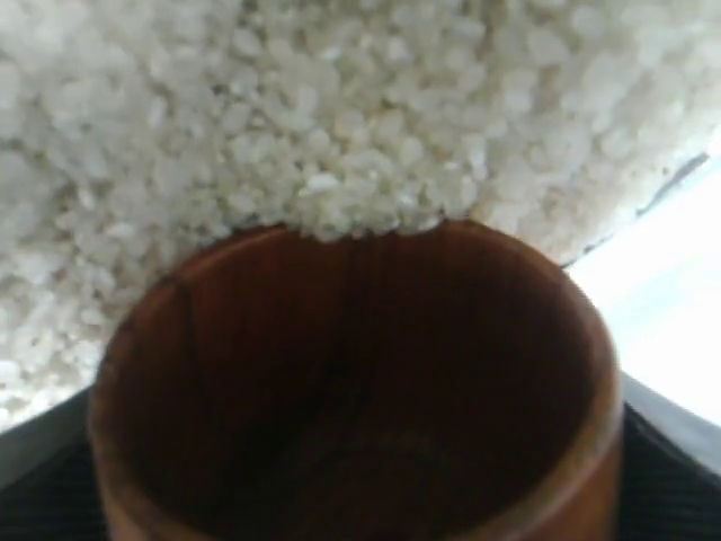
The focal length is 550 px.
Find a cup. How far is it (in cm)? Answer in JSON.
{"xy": [361, 384], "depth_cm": 11.1}
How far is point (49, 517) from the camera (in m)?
0.072
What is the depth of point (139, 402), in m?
0.085
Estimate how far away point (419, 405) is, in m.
0.112
